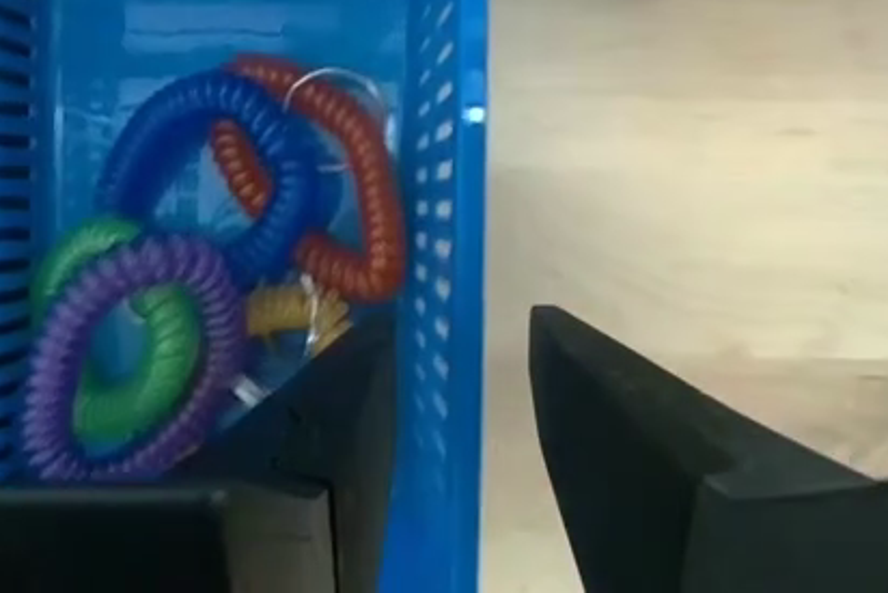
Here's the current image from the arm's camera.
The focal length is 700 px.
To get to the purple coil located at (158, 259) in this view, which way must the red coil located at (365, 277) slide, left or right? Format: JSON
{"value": "left"}
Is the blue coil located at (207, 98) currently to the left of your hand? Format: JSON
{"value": true}
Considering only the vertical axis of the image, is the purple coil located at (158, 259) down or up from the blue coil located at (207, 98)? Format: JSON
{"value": "down"}
